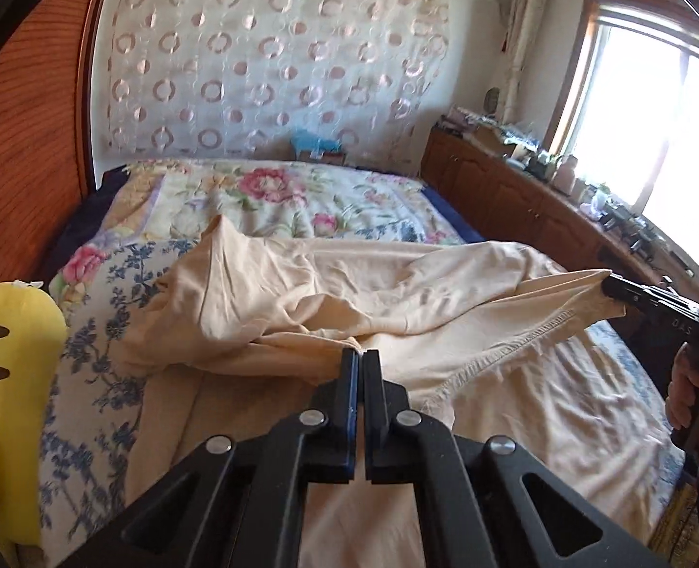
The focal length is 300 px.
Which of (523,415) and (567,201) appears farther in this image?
(567,201)

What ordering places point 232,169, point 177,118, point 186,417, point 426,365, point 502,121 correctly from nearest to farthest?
1. point 186,417
2. point 426,365
3. point 232,169
4. point 177,118
5. point 502,121

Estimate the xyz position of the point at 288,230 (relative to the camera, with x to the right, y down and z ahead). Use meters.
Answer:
(-0.170, -0.149, 0.822)

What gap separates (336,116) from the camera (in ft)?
5.714

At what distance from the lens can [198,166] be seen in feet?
3.429

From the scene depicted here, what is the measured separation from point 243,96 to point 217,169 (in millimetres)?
791

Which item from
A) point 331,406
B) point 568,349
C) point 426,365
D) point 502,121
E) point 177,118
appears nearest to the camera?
point 331,406

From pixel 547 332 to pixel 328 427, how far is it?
207 millimetres

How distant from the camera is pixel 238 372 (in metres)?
0.163

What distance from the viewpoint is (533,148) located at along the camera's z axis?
147.2 centimetres

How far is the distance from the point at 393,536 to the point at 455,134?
215.6cm

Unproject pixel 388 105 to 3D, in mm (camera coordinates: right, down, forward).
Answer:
(247, -1195, 1749)

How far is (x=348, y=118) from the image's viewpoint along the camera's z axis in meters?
1.764

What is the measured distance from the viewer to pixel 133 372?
0.542ft

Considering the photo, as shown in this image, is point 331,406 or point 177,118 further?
point 177,118

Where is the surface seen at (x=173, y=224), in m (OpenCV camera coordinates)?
(-0.502, -0.167, 0.741)

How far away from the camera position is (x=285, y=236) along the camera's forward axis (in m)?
0.794

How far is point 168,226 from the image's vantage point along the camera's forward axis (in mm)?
718

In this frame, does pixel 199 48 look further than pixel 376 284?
Yes

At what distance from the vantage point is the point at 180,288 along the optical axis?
15.8 centimetres

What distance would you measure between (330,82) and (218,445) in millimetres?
2001

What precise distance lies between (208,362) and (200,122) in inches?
73.35

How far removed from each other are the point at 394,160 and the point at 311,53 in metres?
0.977
